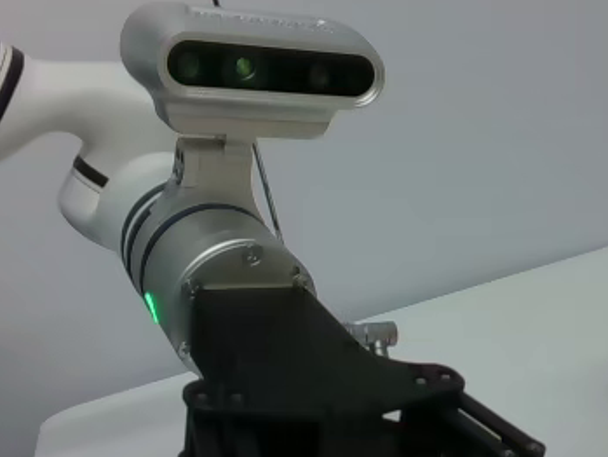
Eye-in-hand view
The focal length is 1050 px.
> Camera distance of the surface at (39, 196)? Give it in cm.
83.3 cm
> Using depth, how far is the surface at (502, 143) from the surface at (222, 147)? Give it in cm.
50.0 cm
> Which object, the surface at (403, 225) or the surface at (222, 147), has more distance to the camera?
The surface at (403, 225)
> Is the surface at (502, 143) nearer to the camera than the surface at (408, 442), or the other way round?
The surface at (408, 442)
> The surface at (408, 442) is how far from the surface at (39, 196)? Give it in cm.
57.1 cm
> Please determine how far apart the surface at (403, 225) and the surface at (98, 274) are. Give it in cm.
24.9 cm
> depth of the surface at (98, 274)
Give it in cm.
84.7 cm
